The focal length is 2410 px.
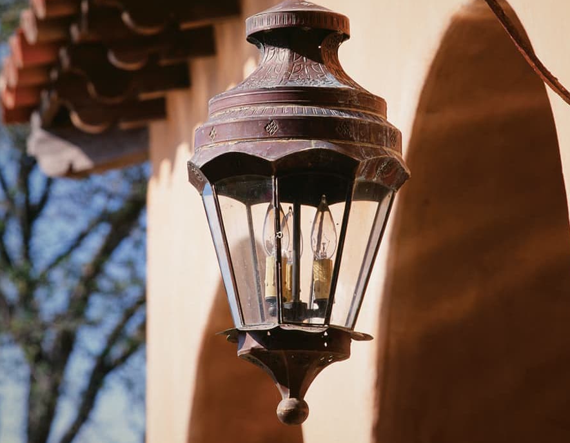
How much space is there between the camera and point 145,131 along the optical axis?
13.5m

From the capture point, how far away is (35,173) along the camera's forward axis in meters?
28.3

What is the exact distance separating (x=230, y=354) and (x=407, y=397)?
343 cm

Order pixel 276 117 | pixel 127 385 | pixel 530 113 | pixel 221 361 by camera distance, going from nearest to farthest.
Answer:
pixel 276 117 < pixel 530 113 < pixel 221 361 < pixel 127 385

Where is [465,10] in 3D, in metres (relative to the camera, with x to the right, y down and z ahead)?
(0.49, -0.57, 6.47)

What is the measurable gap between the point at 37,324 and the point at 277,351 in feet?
70.4

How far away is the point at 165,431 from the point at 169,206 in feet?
3.70

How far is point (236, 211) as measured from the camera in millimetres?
4848

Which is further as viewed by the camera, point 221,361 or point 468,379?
point 221,361

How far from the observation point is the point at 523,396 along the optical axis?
8.25 m

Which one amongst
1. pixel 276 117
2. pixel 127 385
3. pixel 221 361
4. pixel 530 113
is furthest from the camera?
pixel 127 385

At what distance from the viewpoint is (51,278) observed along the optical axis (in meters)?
27.0

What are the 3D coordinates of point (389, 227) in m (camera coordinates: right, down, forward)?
(0.32, 0.02, 7.42)

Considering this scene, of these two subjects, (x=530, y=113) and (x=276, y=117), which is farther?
(x=530, y=113)

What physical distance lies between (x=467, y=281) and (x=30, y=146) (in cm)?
606

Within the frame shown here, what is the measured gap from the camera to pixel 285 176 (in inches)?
184

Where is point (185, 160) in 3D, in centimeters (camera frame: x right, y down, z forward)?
(-47, -29, 1149)

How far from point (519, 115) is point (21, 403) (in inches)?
749

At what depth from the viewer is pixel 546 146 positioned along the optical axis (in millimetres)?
7750

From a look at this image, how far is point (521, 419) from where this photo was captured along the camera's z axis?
8.21 metres

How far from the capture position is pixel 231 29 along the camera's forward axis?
10.8 m

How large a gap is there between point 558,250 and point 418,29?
1361 mm
